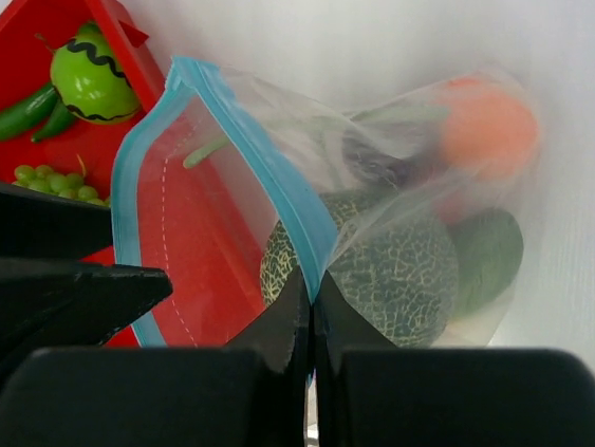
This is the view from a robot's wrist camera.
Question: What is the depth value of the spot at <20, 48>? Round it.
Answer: About 44cm.

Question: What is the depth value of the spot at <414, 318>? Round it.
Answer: About 21cm.

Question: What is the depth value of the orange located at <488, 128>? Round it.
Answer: About 31cm.

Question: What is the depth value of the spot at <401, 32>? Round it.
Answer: About 35cm.

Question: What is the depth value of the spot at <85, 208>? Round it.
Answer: About 20cm.

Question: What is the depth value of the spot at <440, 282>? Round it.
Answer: About 22cm.

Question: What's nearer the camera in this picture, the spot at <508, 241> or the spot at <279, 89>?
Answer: The spot at <508, 241>.

